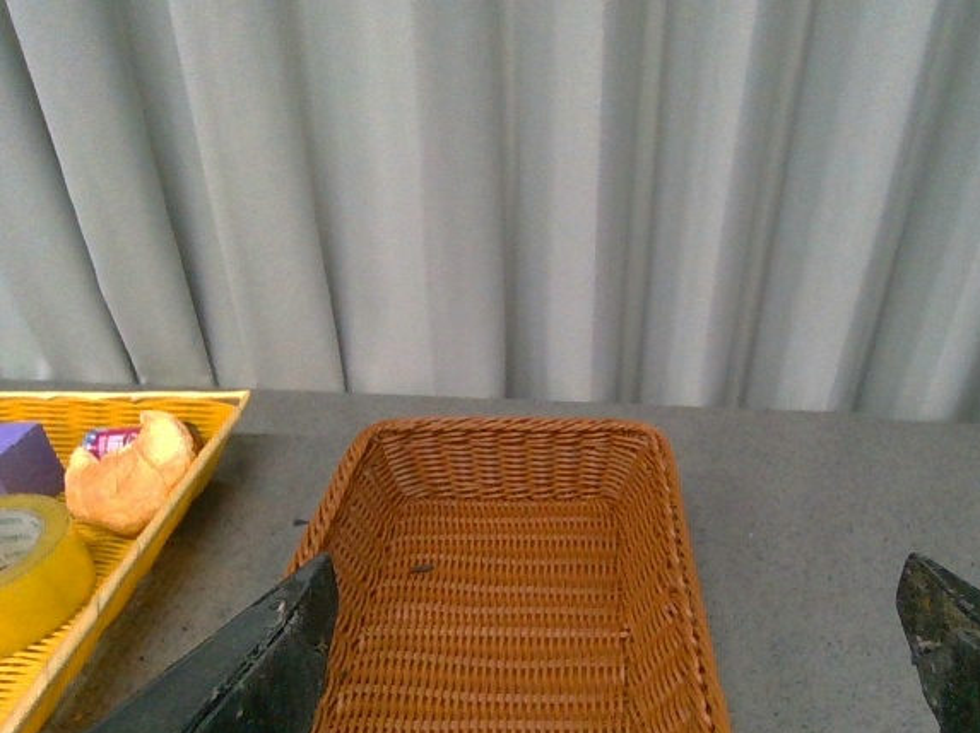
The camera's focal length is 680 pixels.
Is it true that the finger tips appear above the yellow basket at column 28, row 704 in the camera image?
Yes.
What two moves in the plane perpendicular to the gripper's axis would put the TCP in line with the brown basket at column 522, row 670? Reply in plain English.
I'd say 0.024 metres left and 0.265 metres down.
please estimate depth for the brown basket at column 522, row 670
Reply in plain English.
About 0.407 metres from the camera.
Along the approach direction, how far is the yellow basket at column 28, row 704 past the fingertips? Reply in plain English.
0.138 metres forward.
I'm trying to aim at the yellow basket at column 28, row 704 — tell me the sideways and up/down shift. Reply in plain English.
Jog 0.262 metres left and 0.216 metres down.
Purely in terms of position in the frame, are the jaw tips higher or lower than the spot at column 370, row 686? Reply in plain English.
The jaw tips are higher in the frame.
